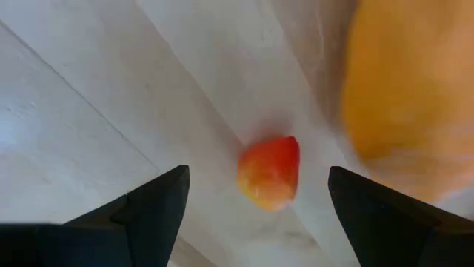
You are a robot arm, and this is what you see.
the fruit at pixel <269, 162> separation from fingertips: 7 millimetres
